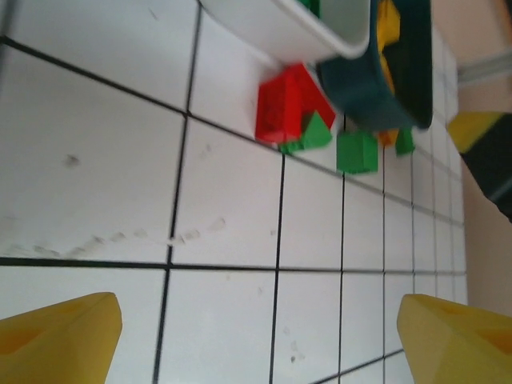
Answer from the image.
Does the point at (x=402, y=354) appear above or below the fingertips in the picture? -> Below.
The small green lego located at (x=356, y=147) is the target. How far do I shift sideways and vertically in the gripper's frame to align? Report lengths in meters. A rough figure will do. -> Right by 0.10 m; down by 0.03 m.
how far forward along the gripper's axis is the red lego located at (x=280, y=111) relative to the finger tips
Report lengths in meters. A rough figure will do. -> Roughly 0.18 m.
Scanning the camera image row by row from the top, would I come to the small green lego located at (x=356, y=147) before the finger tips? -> Yes.
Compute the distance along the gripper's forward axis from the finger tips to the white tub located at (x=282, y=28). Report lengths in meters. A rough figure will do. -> Roughly 0.19 m.
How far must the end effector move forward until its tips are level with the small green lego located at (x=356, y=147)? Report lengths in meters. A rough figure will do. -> Roughly 0.24 m.
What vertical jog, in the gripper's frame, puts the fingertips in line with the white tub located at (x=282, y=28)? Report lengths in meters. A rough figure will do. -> Up by 0.08 m.
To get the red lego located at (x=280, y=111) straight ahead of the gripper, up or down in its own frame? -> Up.
